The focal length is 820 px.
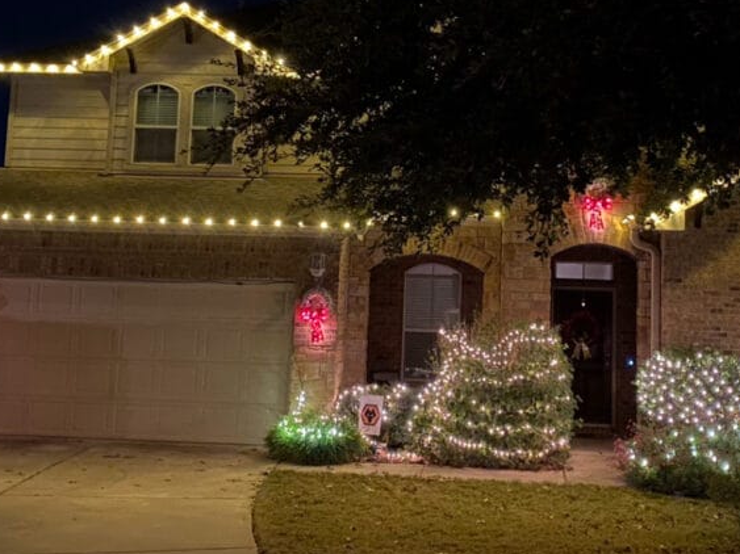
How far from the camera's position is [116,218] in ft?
35.4

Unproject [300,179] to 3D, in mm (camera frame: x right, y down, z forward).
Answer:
(-1023, -1461, 12469)

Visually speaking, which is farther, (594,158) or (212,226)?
(212,226)

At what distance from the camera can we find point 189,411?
36.7ft

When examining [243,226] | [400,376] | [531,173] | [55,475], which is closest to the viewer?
[531,173]

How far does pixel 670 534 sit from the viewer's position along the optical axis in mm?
6506

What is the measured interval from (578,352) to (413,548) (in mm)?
6850

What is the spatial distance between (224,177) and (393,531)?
23.8 ft

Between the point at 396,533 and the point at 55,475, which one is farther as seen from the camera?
the point at 55,475

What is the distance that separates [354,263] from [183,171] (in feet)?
10.2

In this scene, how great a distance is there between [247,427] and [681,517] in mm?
5976

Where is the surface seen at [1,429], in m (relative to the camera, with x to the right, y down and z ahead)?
(-4.93, 2.08, 11.43)

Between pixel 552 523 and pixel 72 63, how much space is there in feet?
33.2

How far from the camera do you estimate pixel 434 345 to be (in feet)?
41.7

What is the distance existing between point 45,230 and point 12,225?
0.39 m

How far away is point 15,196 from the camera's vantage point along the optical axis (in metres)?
11.8

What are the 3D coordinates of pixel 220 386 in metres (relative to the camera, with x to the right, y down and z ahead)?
(-2.00, 1.49, 11.19)

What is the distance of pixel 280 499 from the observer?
7.71 metres

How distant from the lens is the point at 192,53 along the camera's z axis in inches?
511

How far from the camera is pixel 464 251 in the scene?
1172 cm

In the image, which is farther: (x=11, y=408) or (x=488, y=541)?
(x=11, y=408)

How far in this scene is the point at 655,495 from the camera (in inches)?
321

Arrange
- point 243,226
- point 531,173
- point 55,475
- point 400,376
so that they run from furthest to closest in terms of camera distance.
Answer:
point 400,376
point 243,226
point 55,475
point 531,173
